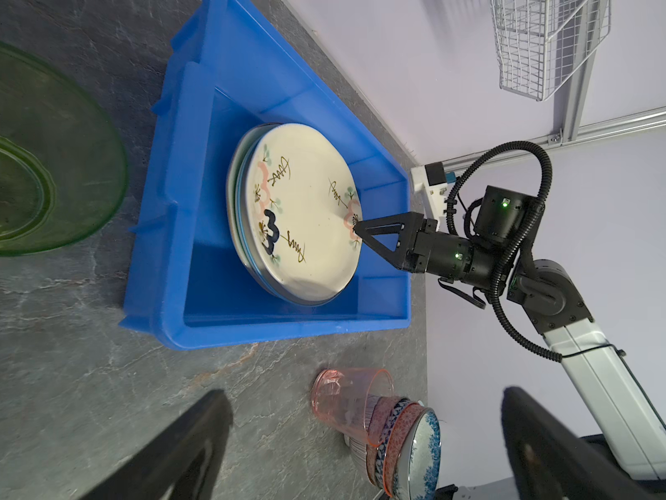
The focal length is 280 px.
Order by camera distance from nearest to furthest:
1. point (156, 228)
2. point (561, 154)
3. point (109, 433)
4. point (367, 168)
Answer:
point (156, 228) < point (109, 433) < point (367, 168) < point (561, 154)

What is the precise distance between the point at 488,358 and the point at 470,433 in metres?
0.184

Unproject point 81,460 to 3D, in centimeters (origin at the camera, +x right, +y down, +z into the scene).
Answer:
(-16.9, 13.4, 21.1)

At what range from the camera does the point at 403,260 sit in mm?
346

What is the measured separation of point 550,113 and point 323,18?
564 mm

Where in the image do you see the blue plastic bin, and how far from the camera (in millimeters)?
[162, 217], 190 millimeters

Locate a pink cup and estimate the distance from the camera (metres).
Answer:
(344, 398), 0.354 metres

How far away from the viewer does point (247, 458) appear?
30.8 centimetres

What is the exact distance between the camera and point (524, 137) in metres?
0.717

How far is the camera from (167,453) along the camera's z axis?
66 mm

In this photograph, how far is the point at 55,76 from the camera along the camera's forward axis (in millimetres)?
141

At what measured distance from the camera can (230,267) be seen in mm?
303

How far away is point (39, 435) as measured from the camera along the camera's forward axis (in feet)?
0.648

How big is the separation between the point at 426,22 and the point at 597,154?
0.560 m

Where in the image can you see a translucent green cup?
(20, 151)

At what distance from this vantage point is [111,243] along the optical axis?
0.762 feet

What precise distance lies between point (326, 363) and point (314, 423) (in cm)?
7.4

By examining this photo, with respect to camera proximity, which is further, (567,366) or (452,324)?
(452,324)

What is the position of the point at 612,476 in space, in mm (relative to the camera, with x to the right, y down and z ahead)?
(63, 47, 58)

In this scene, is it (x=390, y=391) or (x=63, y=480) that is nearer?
(x=63, y=480)
